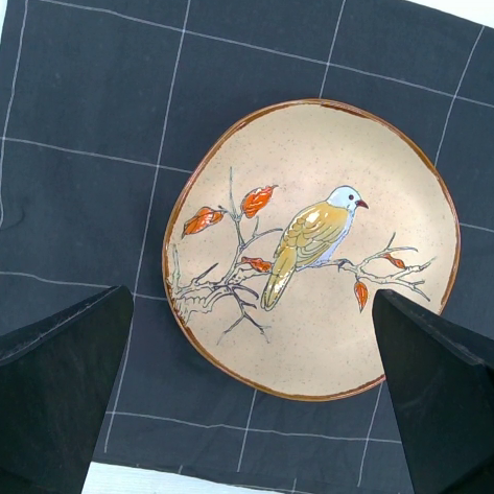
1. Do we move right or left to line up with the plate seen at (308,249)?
right
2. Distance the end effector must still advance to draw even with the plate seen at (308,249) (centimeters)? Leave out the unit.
10.0
